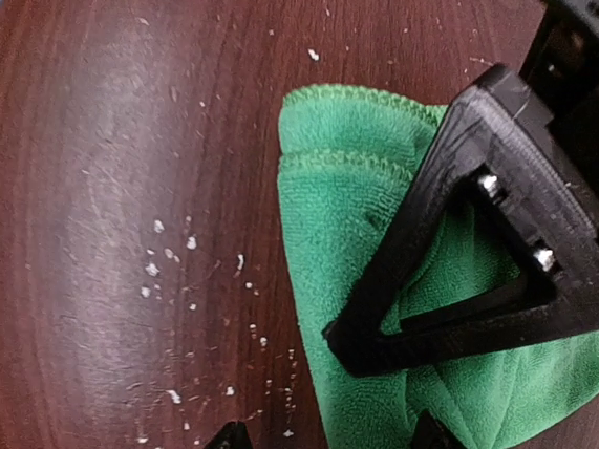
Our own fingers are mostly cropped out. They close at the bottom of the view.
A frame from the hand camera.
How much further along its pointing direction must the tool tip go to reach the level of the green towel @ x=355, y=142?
0.042 m
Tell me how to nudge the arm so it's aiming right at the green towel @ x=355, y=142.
0.006 m to the right, 0.075 m up
